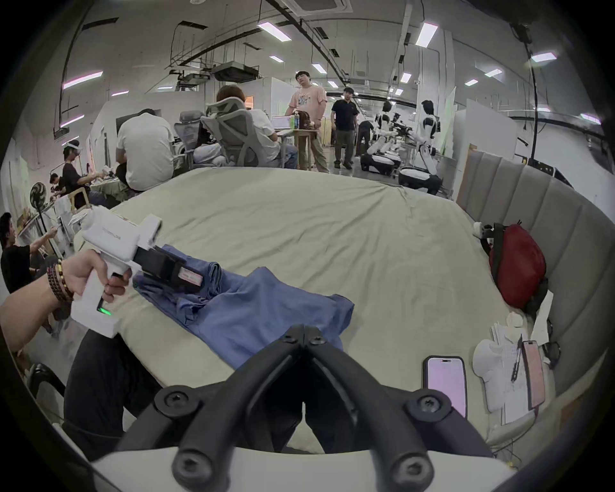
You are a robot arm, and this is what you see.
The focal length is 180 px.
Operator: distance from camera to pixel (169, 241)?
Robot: Its depth is about 42.6cm.
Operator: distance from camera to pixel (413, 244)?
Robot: Its depth is about 45.7cm.
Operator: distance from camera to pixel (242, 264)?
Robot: Its depth is about 36.8cm.
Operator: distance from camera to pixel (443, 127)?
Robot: Its depth is about 221.5cm.
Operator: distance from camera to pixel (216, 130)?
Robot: Its depth is about 105.1cm.
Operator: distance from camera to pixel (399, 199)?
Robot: Its depth is about 76.1cm.
